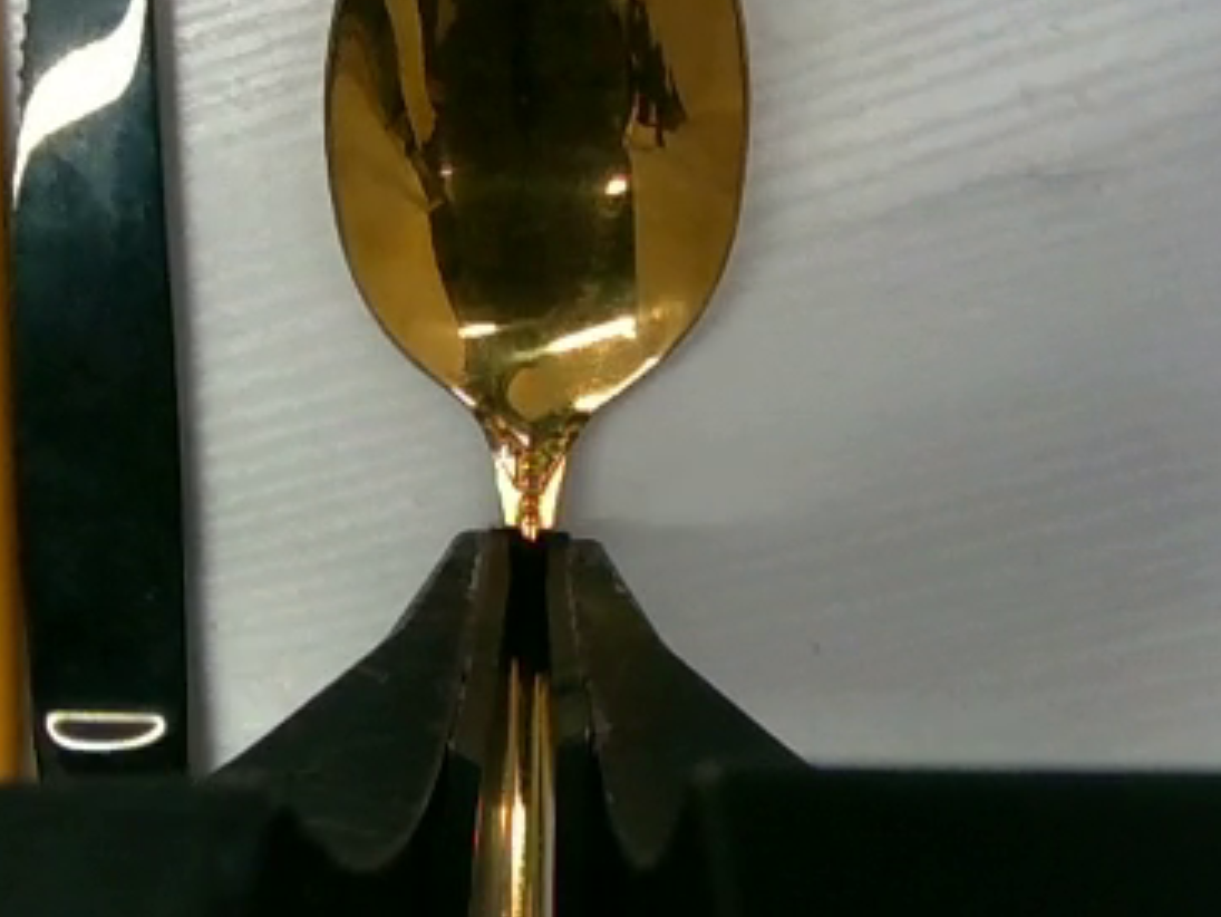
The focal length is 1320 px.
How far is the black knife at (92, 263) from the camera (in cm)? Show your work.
Physical size ≈ 1.7 cm
Endpoints: (12, 268), (166, 260)
Size in the image = √((166 - 12)² + (268 - 260)²) = 154 px
Distance from the camera = focal length × physical size / size in the image = 1320 × 1.7 / 154 = 14.6 cm
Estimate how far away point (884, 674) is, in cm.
15.5
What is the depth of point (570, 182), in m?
0.133
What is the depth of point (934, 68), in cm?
14.4
